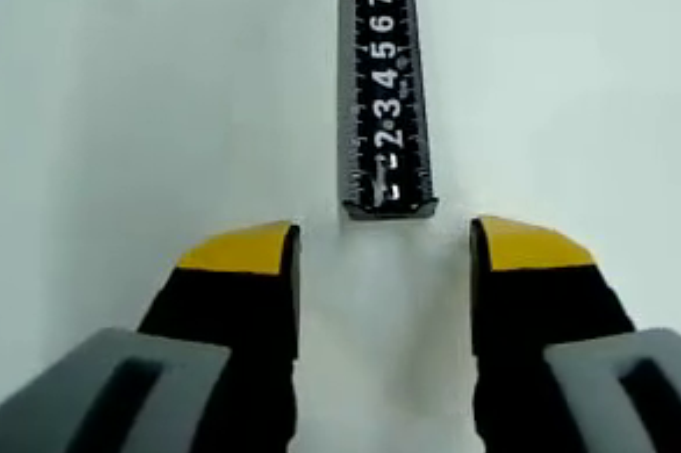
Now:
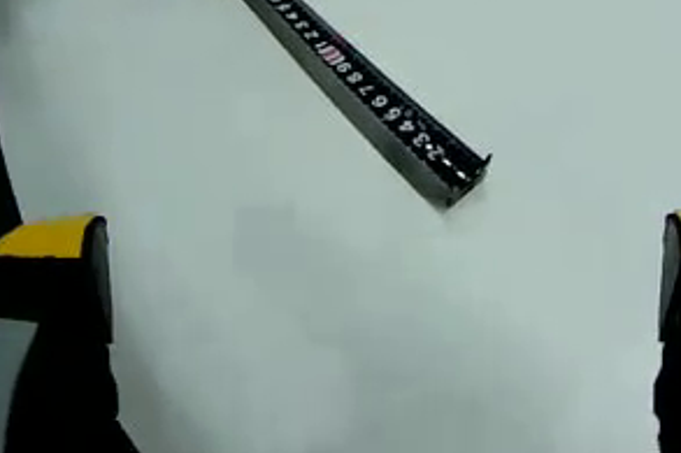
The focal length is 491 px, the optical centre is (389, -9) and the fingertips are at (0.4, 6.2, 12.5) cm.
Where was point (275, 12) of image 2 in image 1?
out of view
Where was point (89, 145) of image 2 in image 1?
out of view
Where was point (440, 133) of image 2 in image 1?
[414, 115]
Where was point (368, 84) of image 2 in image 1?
out of view
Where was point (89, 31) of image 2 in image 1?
out of view
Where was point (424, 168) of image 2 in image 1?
[354, 150]
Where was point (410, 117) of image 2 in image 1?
[399, 68]
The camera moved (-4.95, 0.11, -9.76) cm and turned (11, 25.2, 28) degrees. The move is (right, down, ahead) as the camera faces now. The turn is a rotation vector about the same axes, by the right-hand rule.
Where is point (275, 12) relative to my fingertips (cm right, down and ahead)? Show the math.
In image 1: out of view, so can't triangulate
Estimated depth ≈ 28.1 cm
Right of the camera ≈ -6.7 cm
Down from the camera ≈ 1.2 cm
Offset = (right, down, depth) − fingertips = (-6.7, 1.2, 28.1) − (0.4, 6.2, 12.5) = (-7.1, -5.0, 15.6) cm
Would the fingertips close on that exact spot? no
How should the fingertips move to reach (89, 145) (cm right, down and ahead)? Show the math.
In image 1: out of view, so can't triangulate
Estimated depth ≈ 22.3 cm
Right of the camera ≈ -16.4 cm
Down from the camera ≈ 8.4 cm
Offset = (right, down, depth) − fingertips = (-16.4, 8.4, 22.3) − (0.4, 6.2, 12.5) = (-16.8, 2.2, 9.8) cm
Would the fingertips close on that exact spot? no
